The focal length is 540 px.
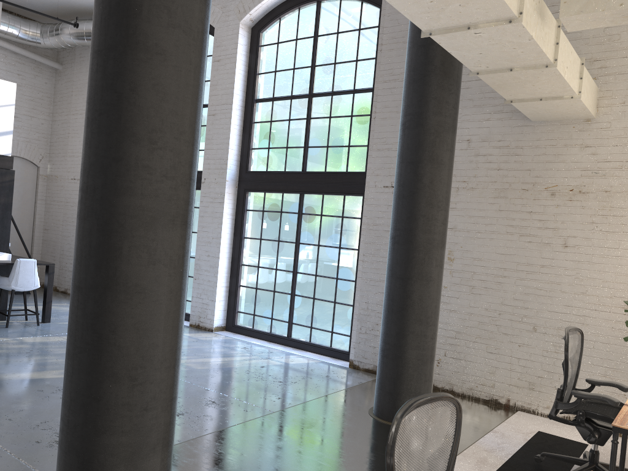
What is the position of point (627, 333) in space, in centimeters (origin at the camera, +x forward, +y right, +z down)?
(508, 293, 84)

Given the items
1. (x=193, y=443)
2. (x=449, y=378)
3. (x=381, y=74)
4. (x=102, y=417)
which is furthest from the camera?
(x=381, y=74)

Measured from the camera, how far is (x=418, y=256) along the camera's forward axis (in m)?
4.85

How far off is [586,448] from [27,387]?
5023mm

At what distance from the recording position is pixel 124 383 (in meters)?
2.38

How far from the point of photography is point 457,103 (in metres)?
4.93

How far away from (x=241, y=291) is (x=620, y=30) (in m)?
5.89

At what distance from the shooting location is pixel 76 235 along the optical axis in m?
2.47

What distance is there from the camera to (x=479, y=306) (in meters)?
5.91

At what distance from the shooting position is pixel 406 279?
488 centimetres

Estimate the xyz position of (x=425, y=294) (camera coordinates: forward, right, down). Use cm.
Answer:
(487, 100, 45)

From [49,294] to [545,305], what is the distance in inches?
261

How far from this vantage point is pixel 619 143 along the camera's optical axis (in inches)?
204

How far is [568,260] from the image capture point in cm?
540

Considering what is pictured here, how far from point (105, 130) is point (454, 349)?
4750 millimetres

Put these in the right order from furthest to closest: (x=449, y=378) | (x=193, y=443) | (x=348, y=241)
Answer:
1. (x=348, y=241)
2. (x=449, y=378)
3. (x=193, y=443)

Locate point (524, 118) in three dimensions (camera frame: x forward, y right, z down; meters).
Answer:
(5.71, 2.21, -1.32)

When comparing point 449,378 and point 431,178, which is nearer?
point 431,178

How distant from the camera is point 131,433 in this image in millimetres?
2409

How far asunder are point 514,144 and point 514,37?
245cm

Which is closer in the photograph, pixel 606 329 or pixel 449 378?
pixel 606 329

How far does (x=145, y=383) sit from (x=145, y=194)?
0.84m

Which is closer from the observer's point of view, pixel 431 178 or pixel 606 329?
pixel 431 178
